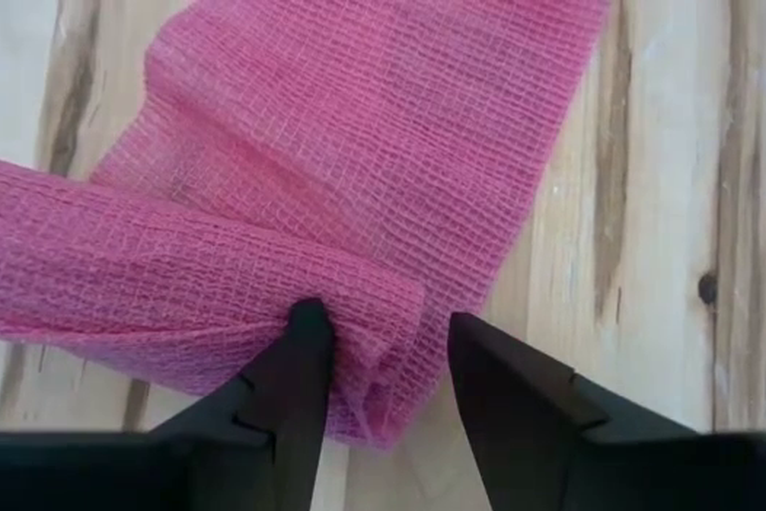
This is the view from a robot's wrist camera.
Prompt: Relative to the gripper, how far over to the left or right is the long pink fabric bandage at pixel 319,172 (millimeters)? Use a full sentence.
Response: Taken left-right from the claw, the long pink fabric bandage at pixel 319,172 is located 17 millimeters left.

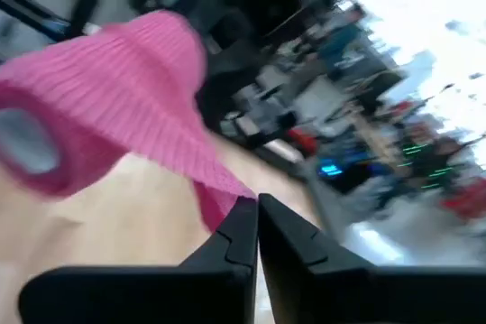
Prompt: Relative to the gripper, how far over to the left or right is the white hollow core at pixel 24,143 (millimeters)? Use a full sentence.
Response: Taken left-right from the claw, the white hollow core at pixel 24,143 is located 78 millimeters left.

